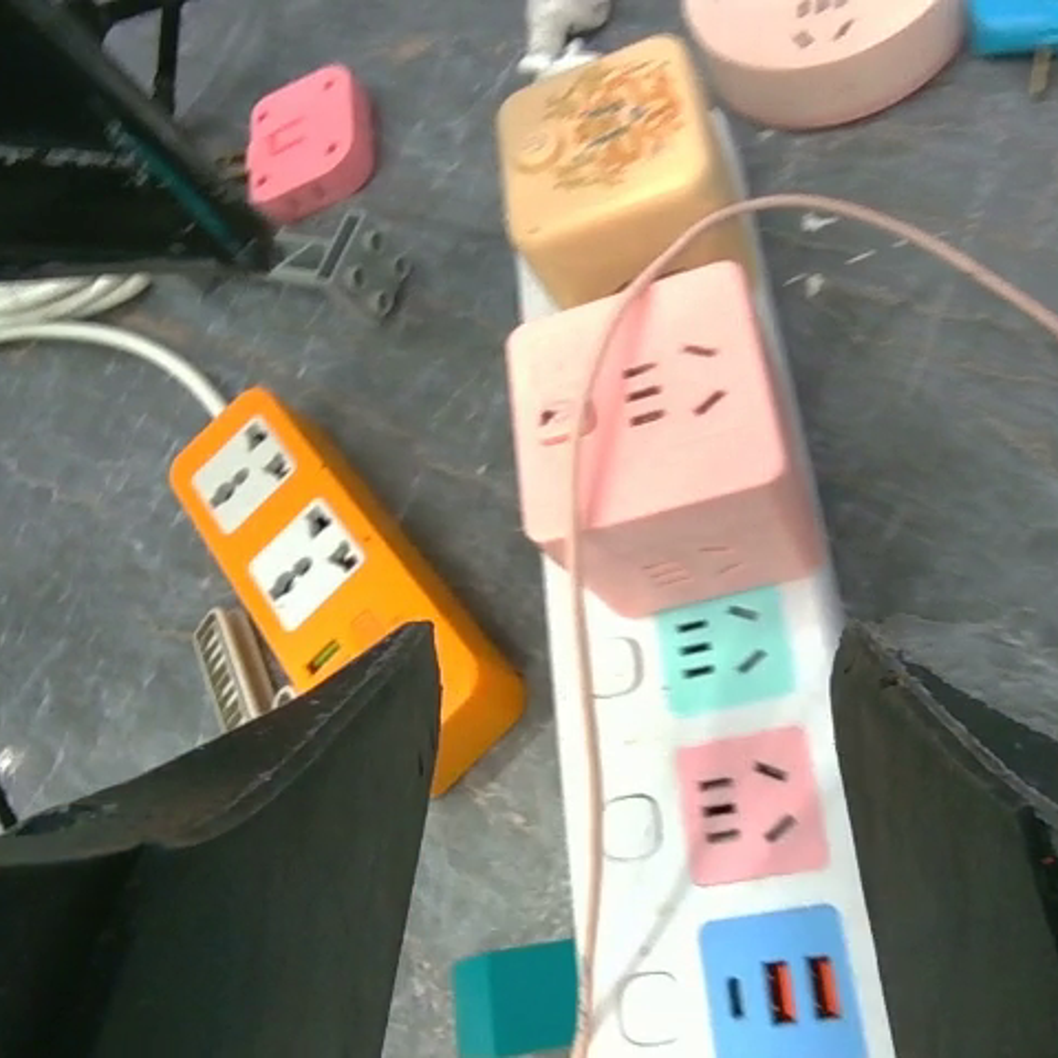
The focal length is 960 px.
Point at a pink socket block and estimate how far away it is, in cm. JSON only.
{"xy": [309, 122], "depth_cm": 41.4}
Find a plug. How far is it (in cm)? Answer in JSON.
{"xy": [816, 60], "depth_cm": 31.1}
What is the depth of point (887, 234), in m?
0.312
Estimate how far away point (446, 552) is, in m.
0.326
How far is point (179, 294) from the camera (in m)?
0.426
